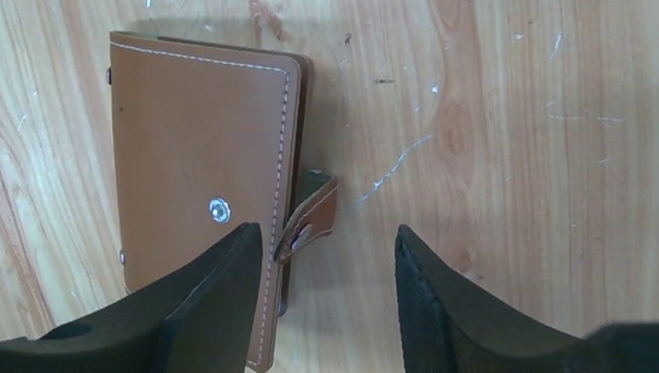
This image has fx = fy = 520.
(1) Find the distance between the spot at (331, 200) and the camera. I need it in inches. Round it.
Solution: 7 inches
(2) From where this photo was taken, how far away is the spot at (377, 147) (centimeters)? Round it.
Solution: 18 centimeters
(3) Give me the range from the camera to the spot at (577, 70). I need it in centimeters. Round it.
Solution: 16 centimeters
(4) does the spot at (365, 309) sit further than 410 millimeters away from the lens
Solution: No
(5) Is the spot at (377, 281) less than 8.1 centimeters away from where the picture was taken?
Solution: No
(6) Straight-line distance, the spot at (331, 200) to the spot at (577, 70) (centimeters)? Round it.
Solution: 9 centimeters
